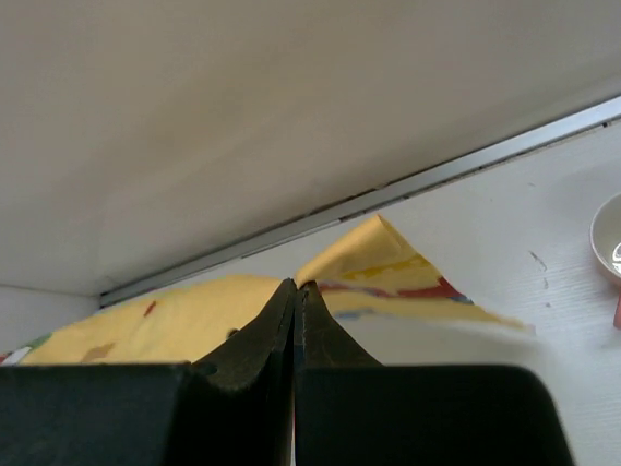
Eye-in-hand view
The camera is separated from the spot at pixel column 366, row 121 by 47 centimeters.
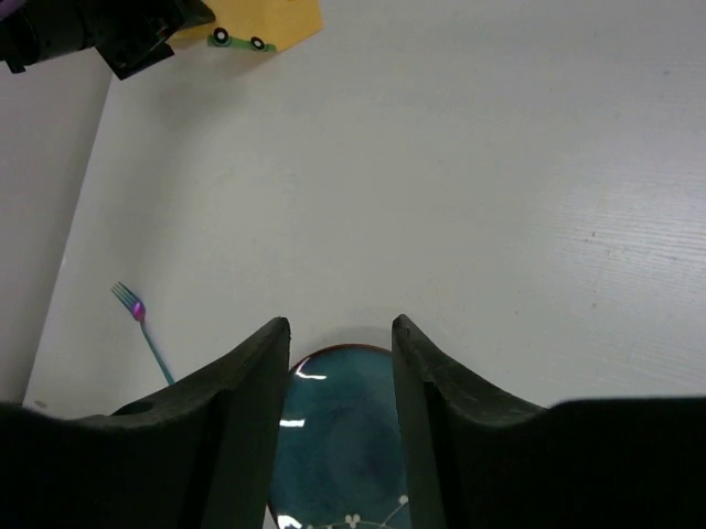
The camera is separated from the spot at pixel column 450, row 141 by 42 centimeters.
